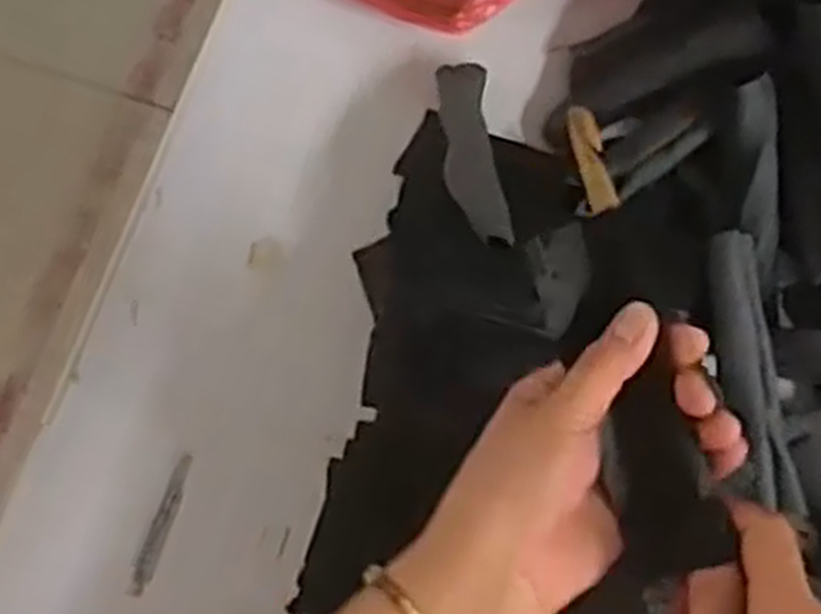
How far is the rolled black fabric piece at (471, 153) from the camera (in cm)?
63.6
